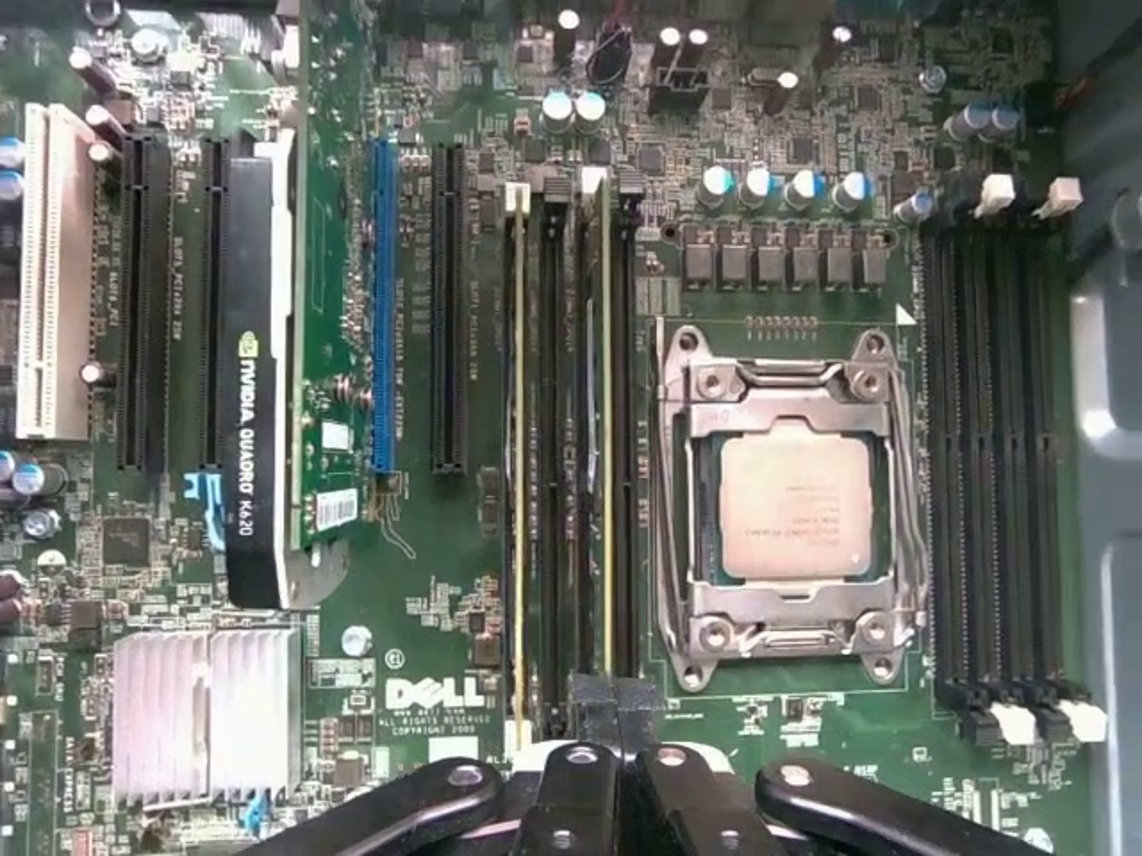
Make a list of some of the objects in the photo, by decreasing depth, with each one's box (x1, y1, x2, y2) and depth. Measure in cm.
silver computer processor: [719, 426, 873, 581], 19.7 cm
green computer motherboard: [0, 0, 1097, 856], 19.0 cm
silver heat sink: [112, 628, 302, 802], 17.9 cm

